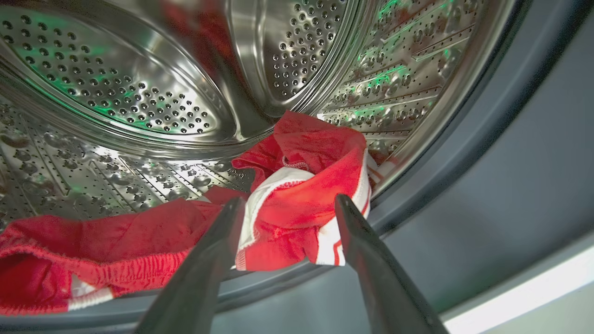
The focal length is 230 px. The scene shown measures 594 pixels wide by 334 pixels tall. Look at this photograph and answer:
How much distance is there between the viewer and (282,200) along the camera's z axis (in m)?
0.140
